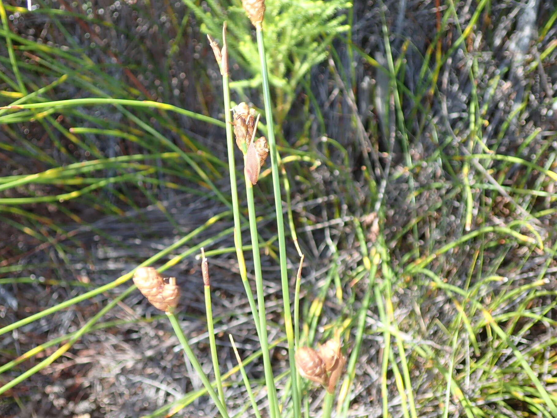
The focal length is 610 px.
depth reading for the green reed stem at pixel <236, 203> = 265 millimetres.
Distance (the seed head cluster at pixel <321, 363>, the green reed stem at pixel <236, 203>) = 79 millimetres.
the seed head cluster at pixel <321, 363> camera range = 226 millimetres.
